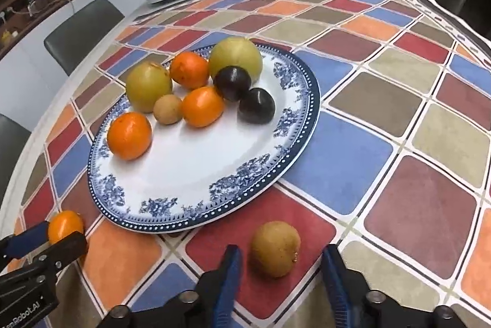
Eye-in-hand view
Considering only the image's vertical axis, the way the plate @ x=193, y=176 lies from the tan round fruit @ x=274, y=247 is up.
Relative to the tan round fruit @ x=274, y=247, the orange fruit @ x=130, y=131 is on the left in the image.
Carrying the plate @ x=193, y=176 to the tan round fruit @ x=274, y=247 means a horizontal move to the right in the frame.
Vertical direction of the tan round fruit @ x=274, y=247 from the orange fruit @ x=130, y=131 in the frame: down
